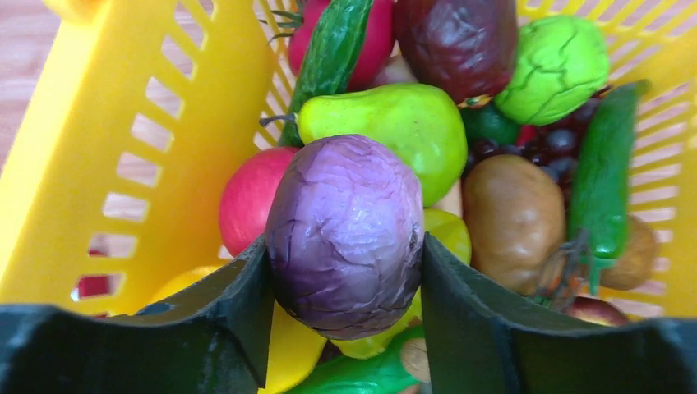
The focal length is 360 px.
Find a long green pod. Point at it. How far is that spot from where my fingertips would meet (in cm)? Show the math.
Where the fingertips would meet: pixel (351, 242), depth ≈ 14.9 cm
Long green pod: pixel (337, 38), depth ≈ 18.1 cm
Ahead = object depth - fingertip depth = 18.1 - 14.9 = 3.2 cm
Right of the fingertips ≈ -0.8 cm
Down from the fingertips ≈ -10.0 cm
Distance = √(ahead² + right² + down²) = √(3.2² + (-0.8)² + (-10.0)²) = 10.5 cm
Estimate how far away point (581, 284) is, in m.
0.196
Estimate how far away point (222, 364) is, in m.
0.072
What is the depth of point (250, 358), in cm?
9.2
